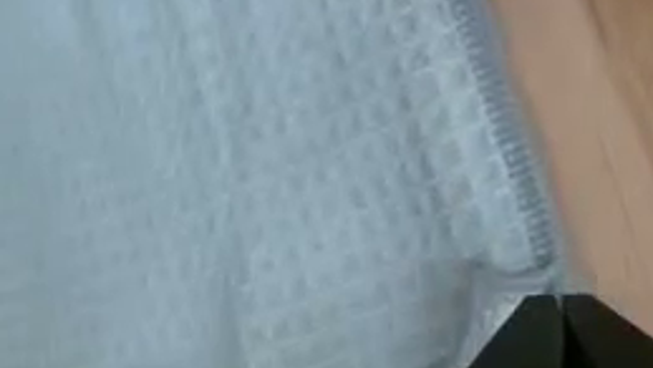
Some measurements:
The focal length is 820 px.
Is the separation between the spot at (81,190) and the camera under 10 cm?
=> No.
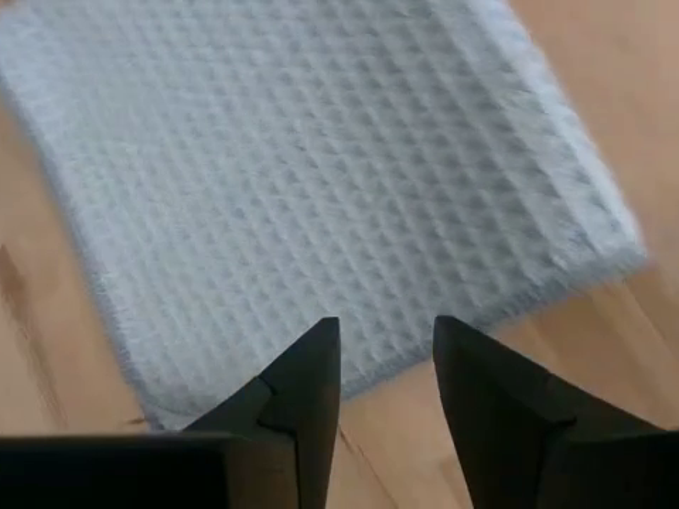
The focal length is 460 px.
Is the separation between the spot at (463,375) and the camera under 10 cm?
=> Yes.
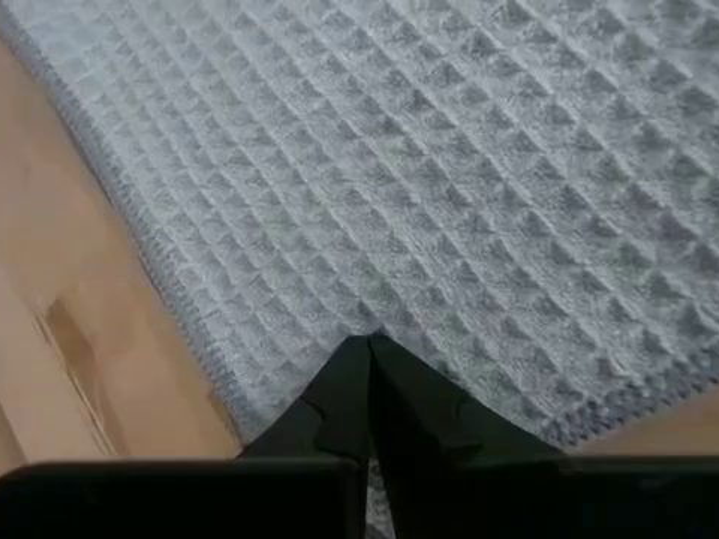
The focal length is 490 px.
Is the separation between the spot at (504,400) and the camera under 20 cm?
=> Yes.
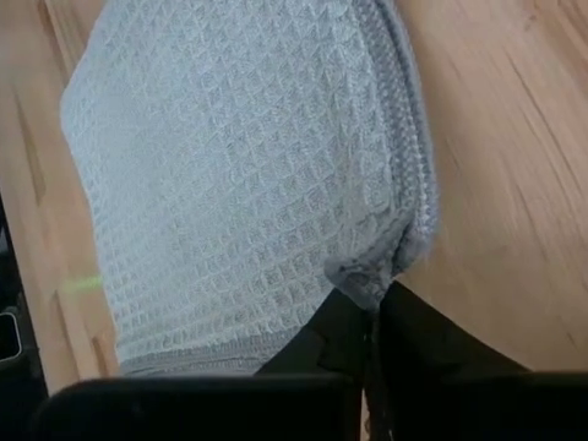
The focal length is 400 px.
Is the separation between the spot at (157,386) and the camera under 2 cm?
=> No.
